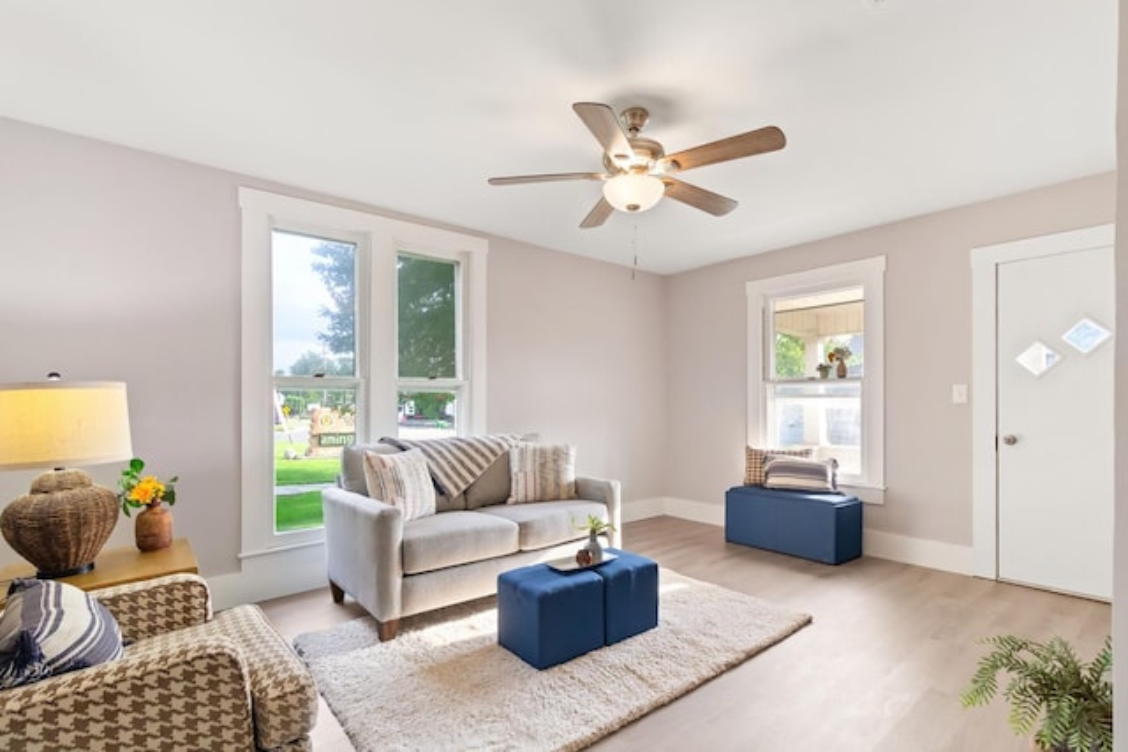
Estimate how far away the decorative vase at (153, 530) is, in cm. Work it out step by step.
Edges: (156, 501), (156, 551)
Actual span ≈ 22.0 cm
Apparent span = 551 - 501 = 50 px
Focal length ≈ 540 px
Depth = focal length × actual span / apparent span = 540 × 22.0 / 50 = 237.6 cm
